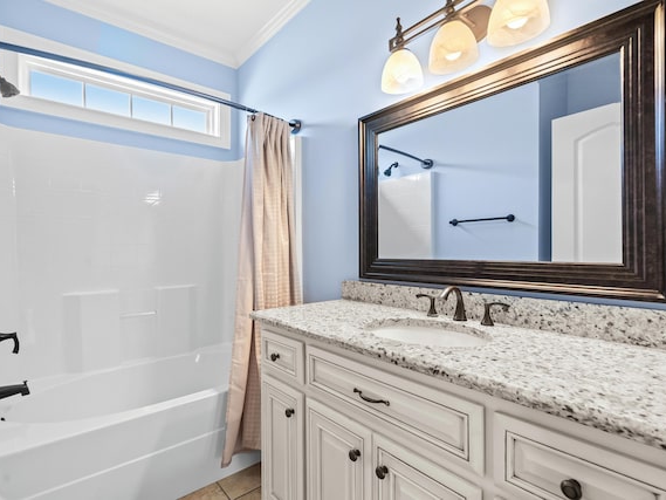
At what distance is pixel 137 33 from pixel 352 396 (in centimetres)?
281

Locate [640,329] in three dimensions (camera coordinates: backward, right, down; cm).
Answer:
(-90, 81, 21)

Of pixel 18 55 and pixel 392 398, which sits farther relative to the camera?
pixel 18 55

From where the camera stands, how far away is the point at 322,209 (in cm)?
199

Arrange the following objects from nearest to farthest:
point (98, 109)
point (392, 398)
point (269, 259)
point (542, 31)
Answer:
point (392, 398)
point (542, 31)
point (269, 259)
point (98, 109)

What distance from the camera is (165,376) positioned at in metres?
2.34

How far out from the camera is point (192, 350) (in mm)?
2486

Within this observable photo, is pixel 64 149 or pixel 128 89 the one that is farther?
pixel 128 89

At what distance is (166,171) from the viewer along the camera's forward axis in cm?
240

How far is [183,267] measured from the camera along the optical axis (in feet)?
8.11

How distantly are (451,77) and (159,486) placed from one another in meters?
2.22

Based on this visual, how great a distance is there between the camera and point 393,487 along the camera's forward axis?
0.89 m

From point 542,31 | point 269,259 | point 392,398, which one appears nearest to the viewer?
point 392,398

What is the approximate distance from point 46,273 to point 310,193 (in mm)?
1632

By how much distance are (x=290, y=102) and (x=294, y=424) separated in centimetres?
191

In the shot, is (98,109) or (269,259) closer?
(269,259)

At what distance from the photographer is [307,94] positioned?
2.09m

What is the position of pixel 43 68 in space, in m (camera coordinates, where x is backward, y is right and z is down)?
(-2.12, -1.86, -1.16)

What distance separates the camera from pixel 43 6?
2.05 metres

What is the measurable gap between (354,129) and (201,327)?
1.81 meters

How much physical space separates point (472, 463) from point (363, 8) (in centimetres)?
195

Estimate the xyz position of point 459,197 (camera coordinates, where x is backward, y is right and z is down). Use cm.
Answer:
(-137, 51, -21)

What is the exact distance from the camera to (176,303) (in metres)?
2.43
